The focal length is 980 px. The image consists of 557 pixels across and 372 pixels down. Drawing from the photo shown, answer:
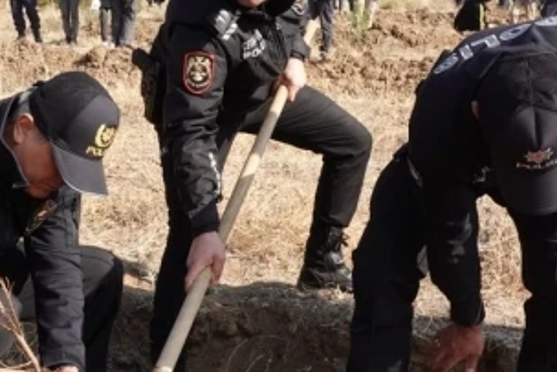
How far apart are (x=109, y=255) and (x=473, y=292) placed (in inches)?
47.5

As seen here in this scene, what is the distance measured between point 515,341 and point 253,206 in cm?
195

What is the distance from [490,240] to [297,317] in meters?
1.27

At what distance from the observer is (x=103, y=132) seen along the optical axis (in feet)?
8.22

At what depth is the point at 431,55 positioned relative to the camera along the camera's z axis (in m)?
14.2

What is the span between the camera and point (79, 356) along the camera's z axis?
2855 millimetres

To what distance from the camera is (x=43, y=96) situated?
2.53m

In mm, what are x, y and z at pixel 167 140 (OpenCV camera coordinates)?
(-366, -151, 3204)

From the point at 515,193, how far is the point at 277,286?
1805 mm

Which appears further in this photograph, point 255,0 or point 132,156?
point 132,156

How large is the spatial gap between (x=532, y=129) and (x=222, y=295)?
189 centimetres

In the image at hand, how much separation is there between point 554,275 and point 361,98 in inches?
300

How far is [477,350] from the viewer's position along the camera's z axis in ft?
10.5

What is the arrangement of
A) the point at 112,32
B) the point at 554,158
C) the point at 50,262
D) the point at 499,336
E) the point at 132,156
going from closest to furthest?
the point at 554,158 → the point at 50,262 → the point at 499,336 → the point at 132,156 → the point at 112,32

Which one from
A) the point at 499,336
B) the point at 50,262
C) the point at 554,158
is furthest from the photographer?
the point at 499,336

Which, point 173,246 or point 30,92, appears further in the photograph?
point 173,246

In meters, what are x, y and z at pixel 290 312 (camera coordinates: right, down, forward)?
(0.04, 0.49, 3.82)

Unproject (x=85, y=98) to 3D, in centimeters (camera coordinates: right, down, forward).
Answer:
(-50, -23, 249)

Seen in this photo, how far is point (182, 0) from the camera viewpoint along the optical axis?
3.19 meters

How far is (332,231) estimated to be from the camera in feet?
12.9

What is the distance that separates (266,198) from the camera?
17.5 ft

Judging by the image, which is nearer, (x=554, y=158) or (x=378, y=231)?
(x=554, y=158)

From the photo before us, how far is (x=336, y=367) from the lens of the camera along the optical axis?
3.74 m
